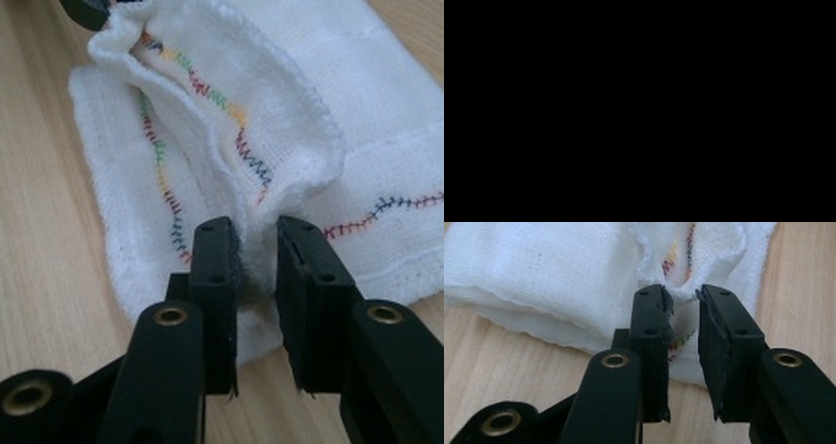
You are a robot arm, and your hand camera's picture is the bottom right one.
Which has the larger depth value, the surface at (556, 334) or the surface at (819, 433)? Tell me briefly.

Probably the surface at (556, 334).

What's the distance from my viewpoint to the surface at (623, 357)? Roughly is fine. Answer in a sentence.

Its depth is about 76 mm.

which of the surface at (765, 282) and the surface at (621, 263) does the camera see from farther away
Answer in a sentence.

I think the surface at (765, 282).

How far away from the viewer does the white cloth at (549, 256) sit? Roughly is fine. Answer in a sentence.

It's about 124 mm away.

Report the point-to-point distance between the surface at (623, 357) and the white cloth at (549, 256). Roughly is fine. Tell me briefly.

About 67 mm apart.

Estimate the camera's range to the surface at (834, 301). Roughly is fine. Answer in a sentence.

I'd say 145 mm.

